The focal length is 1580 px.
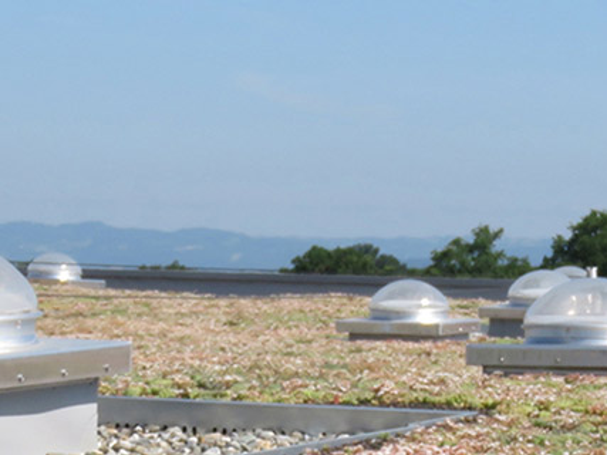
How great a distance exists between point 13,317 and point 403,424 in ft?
11.2

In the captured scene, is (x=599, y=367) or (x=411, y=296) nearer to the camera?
(x=599, y=367)

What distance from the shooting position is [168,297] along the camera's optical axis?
1427 inches

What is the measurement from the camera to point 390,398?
14.6 metres

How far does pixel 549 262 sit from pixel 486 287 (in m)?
13.2

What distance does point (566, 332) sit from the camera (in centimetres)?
1651

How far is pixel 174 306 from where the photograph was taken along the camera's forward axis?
105ft

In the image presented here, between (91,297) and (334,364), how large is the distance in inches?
687

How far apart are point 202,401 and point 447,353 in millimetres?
6552

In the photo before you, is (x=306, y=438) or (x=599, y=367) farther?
(x=599, y=367)

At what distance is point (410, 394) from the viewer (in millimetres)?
14681

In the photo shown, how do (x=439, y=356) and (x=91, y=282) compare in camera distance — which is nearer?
(x=439, y=356)

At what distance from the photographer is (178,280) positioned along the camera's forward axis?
46188 millimetres

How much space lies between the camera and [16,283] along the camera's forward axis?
12416 mm

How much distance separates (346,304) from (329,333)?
835cm

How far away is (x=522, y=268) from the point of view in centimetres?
5653

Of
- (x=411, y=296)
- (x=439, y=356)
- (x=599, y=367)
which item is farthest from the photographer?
(x=411, y=296)

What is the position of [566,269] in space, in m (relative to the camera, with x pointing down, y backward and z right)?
(0.79, -29.45, 4.94)

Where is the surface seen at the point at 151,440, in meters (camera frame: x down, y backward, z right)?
(1.76, -13.24, -1.24)

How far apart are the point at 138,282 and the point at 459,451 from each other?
3523 centimetres

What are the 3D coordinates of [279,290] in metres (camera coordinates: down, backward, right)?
(1.75, -43.89, -0.65)

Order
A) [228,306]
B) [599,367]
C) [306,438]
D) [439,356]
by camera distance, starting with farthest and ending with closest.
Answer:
[228,306] > [439,356] > [599,367] > [306,438]

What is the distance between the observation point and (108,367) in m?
12.4
